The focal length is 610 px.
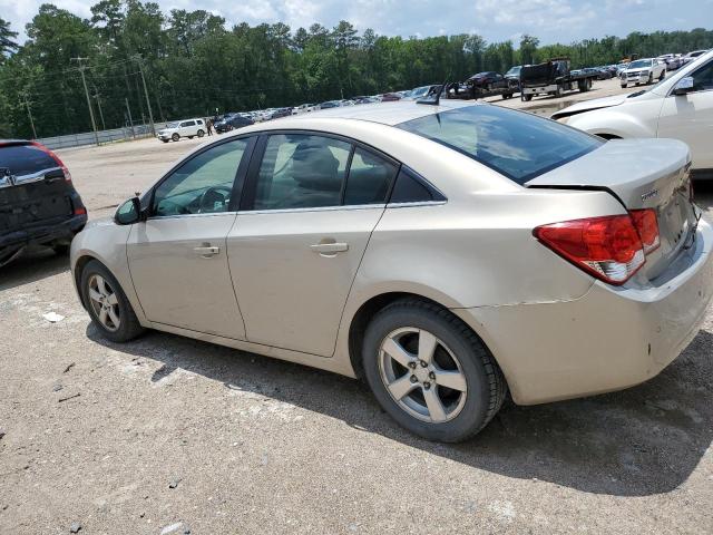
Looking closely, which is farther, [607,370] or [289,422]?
[289,422]

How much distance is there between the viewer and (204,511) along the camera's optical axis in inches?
109

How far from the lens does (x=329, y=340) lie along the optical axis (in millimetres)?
3236

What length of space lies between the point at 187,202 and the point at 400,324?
6.23 feet

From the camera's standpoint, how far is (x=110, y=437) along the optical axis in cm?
351

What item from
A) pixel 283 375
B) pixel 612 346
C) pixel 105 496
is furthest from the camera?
pixel 283 375

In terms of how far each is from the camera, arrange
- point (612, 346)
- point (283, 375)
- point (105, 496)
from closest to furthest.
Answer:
point (612, 346) → point (105, 496) → point (283, 375)

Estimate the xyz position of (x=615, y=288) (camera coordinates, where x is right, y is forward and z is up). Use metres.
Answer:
(1.03, 2.44, -0.08)

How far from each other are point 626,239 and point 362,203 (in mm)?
1227

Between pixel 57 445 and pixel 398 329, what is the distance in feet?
6.95

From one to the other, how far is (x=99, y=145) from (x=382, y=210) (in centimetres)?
7595

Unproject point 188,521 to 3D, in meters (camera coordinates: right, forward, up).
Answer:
(-0.74, 2.71, -1.12)

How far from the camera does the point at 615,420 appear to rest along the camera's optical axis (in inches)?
119

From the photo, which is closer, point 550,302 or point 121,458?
point 550,302

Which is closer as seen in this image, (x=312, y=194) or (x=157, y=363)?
(x=312, y=194)

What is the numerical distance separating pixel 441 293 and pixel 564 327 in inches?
20.6

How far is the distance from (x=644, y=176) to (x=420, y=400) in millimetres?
1460

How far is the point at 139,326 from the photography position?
4.75m

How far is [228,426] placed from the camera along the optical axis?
346 centimetres

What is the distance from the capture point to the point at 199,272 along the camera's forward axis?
3.78 metres

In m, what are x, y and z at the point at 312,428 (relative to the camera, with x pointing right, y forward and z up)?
(-0.24, 3.33, -0.87)

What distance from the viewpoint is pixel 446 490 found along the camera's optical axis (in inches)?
105

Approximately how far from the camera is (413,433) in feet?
10.1
